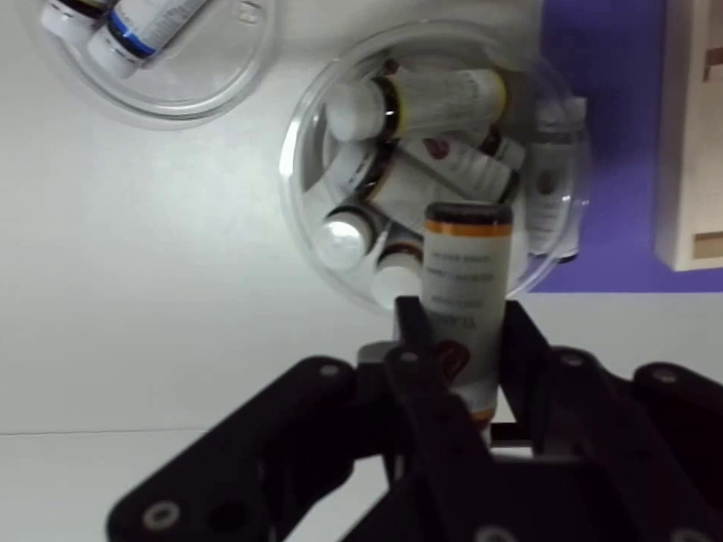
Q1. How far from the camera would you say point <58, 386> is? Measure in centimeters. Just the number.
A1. 34.7

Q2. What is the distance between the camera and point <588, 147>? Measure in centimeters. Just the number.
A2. 27.2

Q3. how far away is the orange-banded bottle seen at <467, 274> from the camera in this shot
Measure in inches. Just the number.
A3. 5.9

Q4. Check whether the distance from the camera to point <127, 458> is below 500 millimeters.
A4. Yes

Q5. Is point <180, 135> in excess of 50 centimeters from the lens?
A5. No

